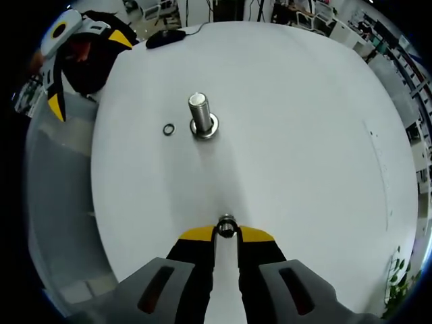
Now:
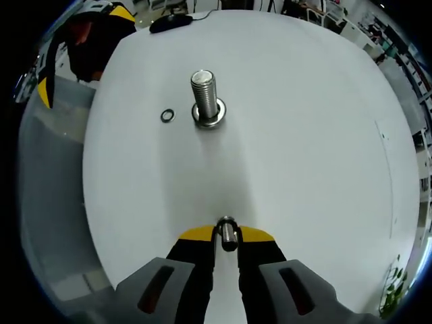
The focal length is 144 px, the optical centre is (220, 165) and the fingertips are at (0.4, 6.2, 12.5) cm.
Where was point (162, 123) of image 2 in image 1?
[164, 136]
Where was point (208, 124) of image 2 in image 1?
[205, 136]
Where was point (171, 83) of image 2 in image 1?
[169, 99]
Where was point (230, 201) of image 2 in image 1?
[227, 203]
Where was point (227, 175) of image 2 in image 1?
[222, 179]
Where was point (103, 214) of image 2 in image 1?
[112, 219]
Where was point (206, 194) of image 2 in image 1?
[206, 196]
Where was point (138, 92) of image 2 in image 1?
[139, 108]
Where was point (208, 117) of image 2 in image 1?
[204, 131]
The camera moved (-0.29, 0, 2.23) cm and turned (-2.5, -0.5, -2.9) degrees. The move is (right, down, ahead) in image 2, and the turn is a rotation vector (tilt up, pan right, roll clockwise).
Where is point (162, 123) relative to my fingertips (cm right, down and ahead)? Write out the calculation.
Match in image 1: (164, 136)
Lens distortion: small
With the camera's turn undone = (164, 136) rotated by (2.5, 0.5, 2.9) degrees = (167, 127)
Parallax in x = 167 - 162 = 5 px, too small to triangulate
Depth by eye ~ 15.7 cm
Right of the camera ~ -6.9 cm
Down from the camera ~ -5.0 cm
Offset = (right, down, depth) - fingertips = (-6.9, -5.0, 15.7) - (0.4, 6.2, 12.5) = (-7.3, -11.2, 3.2) cm
If I closed now, would that point be between the fingertips? no
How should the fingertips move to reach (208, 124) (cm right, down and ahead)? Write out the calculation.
Match in image 1: (205, 136)
Lens distortion: small
With the camera's turn undone = (205, 136) rotated by (2.5, 0.5, 2.9) degrees = (208, 129)
Parallax in y = 129 - 124 = 5 px, too small to triangulate
Depth by eye ~ 13.9 cm
Right of the camera = (x - centre x) * depth / focal length = (208 - 220) * 13.9 / 144 = -1.2 cm
Down from the camera = (y - centre y) * depth / focal length = (124 - 165) * 13.9 / 144 = -4.0 cm
Offset = (right, down, depth) - fingertips = (-1.2, -4.0, 13.9) - (0.4, 6.2, 12.5) = (-1.6, -10.2, 1.4) cm
If I closed now, would that point be between the fingertips? no
